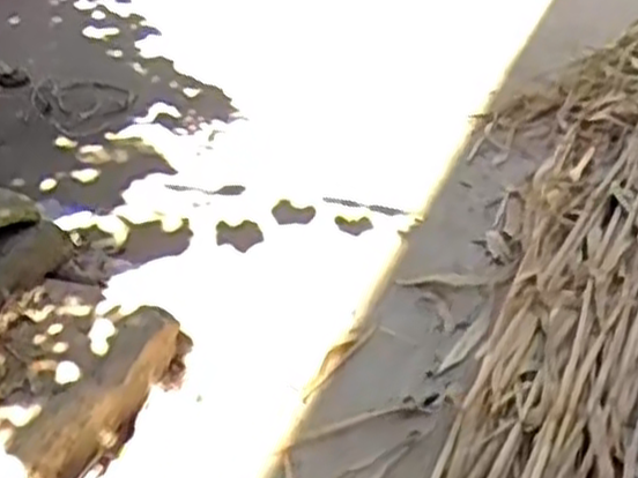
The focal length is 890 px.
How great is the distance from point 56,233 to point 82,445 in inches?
18.31

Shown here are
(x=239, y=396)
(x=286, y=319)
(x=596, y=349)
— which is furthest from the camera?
(x=286, y=319)

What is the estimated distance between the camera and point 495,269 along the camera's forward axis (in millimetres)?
1620

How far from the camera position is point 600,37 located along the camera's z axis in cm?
272.9

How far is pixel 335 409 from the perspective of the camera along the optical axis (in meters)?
1.326

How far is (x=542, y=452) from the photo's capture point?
1.028 metres

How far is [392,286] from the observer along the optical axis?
164.3 centimetres

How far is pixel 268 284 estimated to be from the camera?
1.643m

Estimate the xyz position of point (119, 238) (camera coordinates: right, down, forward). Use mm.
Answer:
(-392, -1, 1735)

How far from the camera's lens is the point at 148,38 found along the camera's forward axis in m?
2.835

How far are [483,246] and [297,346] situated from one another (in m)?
0.500

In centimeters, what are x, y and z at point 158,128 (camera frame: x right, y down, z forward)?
(-39.9, -27.5, 220.5)

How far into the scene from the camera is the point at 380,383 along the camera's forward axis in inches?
55.17

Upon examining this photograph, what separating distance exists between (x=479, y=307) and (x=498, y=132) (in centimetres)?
79.6

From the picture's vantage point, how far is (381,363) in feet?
4.647

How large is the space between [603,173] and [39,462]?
1136 mm

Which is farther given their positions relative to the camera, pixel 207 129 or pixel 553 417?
pixel 207 129

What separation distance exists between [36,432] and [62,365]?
5.05 inches

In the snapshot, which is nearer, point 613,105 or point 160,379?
point 160,379

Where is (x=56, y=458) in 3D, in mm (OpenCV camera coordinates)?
(-350, 293, 1173)

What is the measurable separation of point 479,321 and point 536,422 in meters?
0.443

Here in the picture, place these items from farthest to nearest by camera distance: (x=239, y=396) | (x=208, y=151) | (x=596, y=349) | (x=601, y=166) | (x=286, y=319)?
(x=208, y=151) → (x=601, y=166) → (x=286, y=319) → (x=239, y=396) → (x=596, y=349)
